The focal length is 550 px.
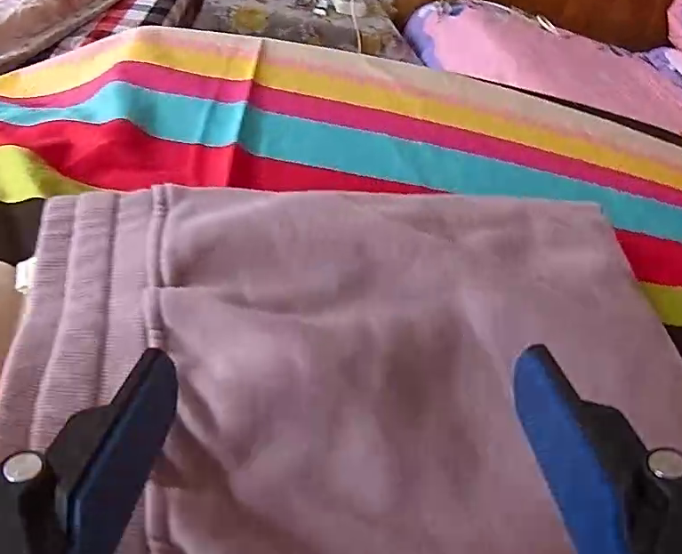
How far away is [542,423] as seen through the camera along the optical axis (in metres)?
0.102

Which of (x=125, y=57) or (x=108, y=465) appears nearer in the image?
(x=108, y=465)

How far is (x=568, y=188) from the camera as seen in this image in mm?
465

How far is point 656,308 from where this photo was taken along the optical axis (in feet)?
1.224

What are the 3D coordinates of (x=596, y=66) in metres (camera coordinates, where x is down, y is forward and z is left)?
(-0.524, 1.219, -0.656)

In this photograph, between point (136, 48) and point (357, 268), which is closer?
point (357, 268)

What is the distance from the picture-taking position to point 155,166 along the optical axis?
340mm

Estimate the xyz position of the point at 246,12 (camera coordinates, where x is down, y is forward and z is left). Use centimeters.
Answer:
(-60.1, 114.0, 21.9)

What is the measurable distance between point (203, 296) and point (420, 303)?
0.312ft

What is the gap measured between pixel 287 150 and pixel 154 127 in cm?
10.0

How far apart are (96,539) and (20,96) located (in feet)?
1.589

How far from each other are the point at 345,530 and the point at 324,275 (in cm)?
10.8

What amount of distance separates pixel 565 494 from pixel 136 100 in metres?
0.398

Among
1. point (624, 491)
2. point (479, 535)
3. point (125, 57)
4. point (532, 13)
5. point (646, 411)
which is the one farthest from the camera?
point (532, 13)

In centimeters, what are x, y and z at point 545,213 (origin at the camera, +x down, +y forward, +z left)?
(-4.0, 34.5, -13.6)

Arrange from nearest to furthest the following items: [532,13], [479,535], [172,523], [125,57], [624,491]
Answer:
[624,491] → [172,523] → [479,535] → [125,57] → [532,13]

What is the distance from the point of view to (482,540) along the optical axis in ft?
0.608

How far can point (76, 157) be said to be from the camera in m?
0.325

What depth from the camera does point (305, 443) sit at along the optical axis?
0.608ft

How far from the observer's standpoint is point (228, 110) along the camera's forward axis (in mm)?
409

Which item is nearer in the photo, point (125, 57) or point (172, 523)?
point (172, 523)

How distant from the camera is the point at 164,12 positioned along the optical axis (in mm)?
989

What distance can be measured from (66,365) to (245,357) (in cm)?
6.7
